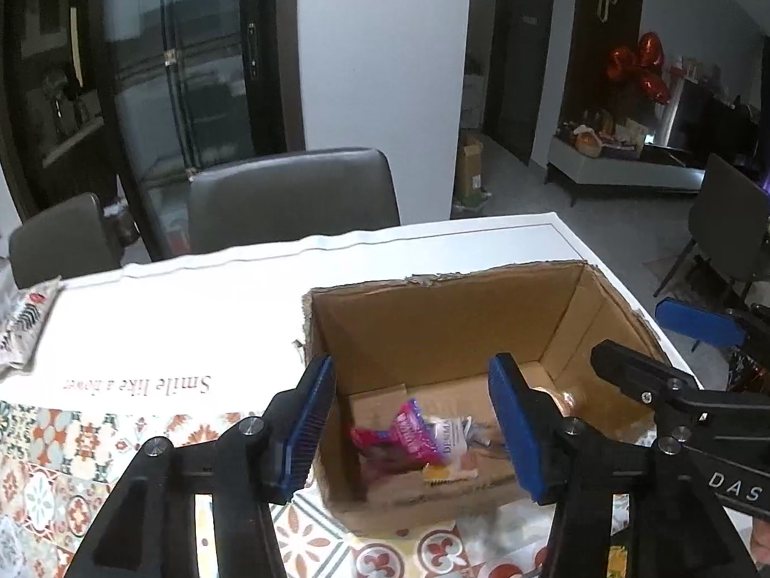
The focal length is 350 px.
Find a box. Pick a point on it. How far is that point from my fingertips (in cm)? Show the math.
Where the fingertips would meet: at (411, 362), depth: about 13.1 cm
Box: at (466, 189), depth: about 148.2 cm
Ahead = object depth - fingertip depth = 148.2 - 13.1 = 135.1 cm
Right of the fingertips: about 24.5 cm
Down from the fingertips: about -40.5 cm
Total distance = sqrt(ahead^2 + right^2 + down^2) = sqrt(135.1^2 + 24.5^2 + (-40.5)^2) = 143.2 cm
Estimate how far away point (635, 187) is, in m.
2.23
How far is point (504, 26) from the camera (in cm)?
253.3
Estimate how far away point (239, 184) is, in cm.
51.8
